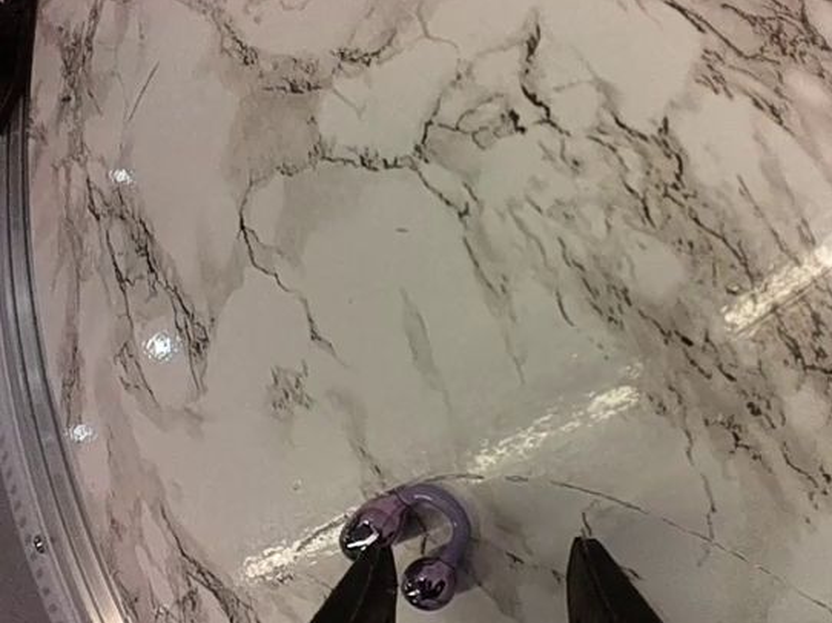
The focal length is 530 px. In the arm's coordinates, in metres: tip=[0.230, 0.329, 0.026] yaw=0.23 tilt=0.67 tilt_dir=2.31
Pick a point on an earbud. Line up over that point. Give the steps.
Earbud: at (427, 586)
Spot straight below the gripper: (510, 542)
Error right in the image ≈ -0.016 m
Error up in the image ≈ -0.010 m
Image right, in the arm's axes = (cos(yaw), sin(yaw)) = (cos(0.23), sin(0.23)) = (0.974, 0.228)
Image up, in the arm's axes = (-sin(yaw), cos(yaw)) = (-0.228, 0.974)
Move = error right × image right + error up × image up = -0.016 × (0.974, 0.228) + (-0.010) × (-0.228, 0.974) = (-0.013, -0.013) m
Target = tip + move = (0.230, 0.329) + (-0.013, -0.013) = (0.217, 0.316) m
Distance to move = √((-0.013)² + (-0.013)²) = 0.018 m
Lined up to begin with (within 0.02 m)? 0.018 < 0.02, so yes
